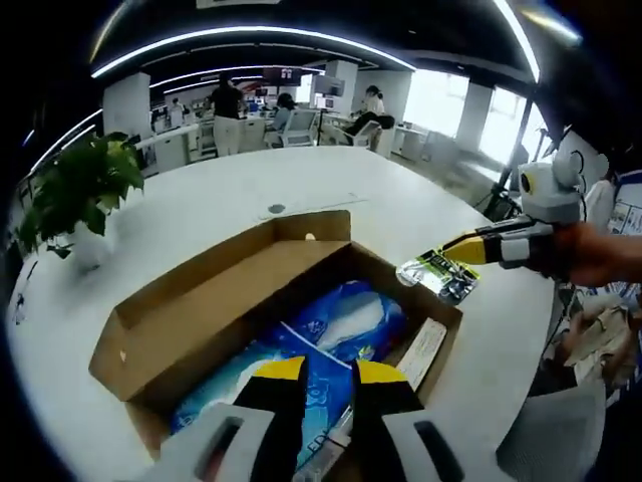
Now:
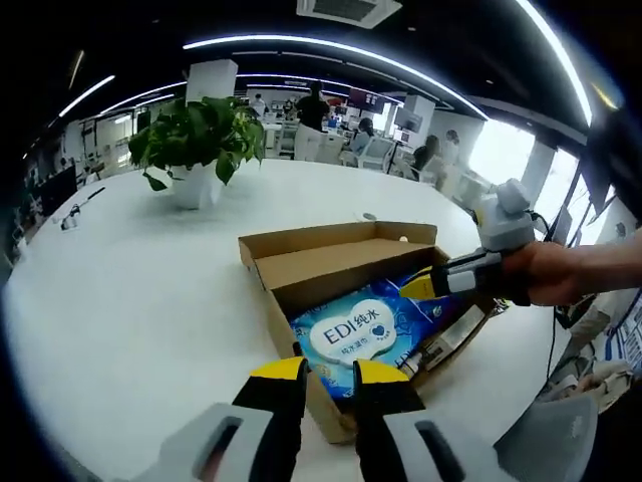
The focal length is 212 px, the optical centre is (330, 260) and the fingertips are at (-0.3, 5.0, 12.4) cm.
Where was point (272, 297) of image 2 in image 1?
[126, 412]
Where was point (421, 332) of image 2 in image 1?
[344, 393]
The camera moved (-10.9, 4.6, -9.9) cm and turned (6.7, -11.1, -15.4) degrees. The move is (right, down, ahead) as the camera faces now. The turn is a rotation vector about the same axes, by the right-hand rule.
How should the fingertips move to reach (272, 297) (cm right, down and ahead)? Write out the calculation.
Match in image 1: (126, 412)
Lens distortion: too large to triangulate
Depth by eye ≈ 18.9 cm
Right of the camera ≈ -5.4 cm
Down from the camera ≈ 3.4 cm
From the fingertips = (right, down, depth) − fingertips = (-5.4, 3.4, 18.9) − (-0.3, 5.0, 12.4) = (-5.1, -1.6, 6.5) cm
Would closing now pinch that exact spot? no
